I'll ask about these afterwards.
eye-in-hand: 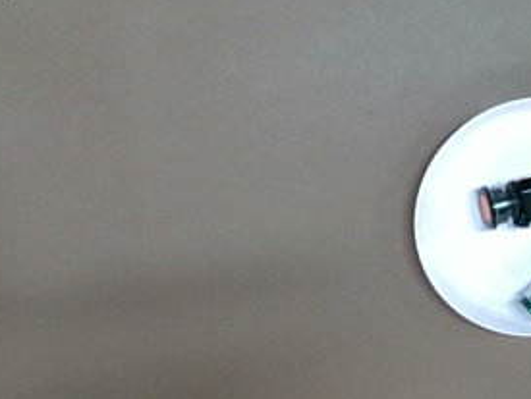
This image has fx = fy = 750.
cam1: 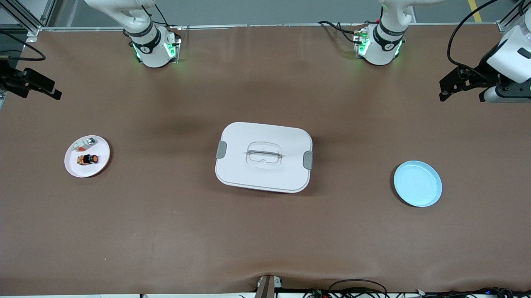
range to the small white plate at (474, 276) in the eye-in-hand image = 59.5cm
